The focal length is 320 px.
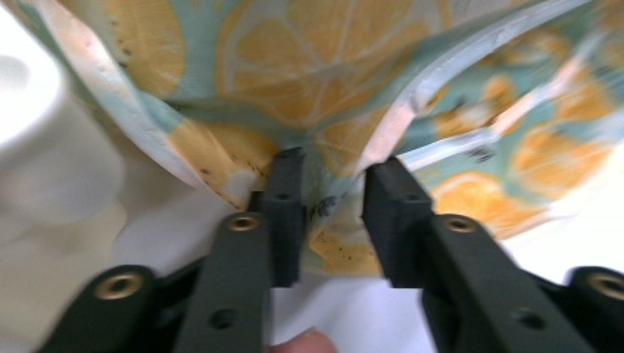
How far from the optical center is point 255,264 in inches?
2.43

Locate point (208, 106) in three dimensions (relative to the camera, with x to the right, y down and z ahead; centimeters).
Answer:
(-2.8, -1.9, 8.7)

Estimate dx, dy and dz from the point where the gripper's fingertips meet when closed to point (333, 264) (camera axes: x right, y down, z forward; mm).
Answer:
(-4, 21, -13)

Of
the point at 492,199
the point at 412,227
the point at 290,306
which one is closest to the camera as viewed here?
the point at 412,227

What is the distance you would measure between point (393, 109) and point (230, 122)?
47mm

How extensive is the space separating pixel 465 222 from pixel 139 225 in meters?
0.106

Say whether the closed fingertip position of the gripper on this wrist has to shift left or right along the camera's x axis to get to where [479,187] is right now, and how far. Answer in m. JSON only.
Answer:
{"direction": "right", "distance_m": 0.053}

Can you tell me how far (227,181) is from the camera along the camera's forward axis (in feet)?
0.299

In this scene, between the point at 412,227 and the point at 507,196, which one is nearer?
the point at 412,227

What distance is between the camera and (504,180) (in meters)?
0.123

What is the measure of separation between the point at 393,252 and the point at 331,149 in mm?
35

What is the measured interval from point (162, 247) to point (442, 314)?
9.2cm

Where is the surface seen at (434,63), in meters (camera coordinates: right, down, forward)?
(0.035, -0.031, 0.089)

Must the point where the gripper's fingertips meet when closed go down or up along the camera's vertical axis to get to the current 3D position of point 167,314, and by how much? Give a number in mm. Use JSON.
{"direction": "down", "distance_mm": 19}

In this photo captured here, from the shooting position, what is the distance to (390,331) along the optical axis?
107mm

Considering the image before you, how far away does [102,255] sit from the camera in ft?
0.333

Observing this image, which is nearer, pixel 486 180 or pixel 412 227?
pixel 412 227

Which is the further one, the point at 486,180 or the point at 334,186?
the point at 486,180

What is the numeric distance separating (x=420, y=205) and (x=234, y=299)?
0.156 feet

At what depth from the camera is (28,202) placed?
0.148 feet

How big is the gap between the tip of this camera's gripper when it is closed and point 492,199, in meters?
0.060

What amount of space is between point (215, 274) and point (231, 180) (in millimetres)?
37

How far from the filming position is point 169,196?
0.393 feet

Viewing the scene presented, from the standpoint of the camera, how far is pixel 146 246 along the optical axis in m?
0.111

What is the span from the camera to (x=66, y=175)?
48 millimetres

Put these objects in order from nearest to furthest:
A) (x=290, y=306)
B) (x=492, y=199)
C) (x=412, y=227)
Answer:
1. (x=412, y=227)
2. (x=290, y=306)
3. (x=492, y=199)

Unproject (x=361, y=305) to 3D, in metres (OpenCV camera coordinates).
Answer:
(0.017, 0.043, 0.105)
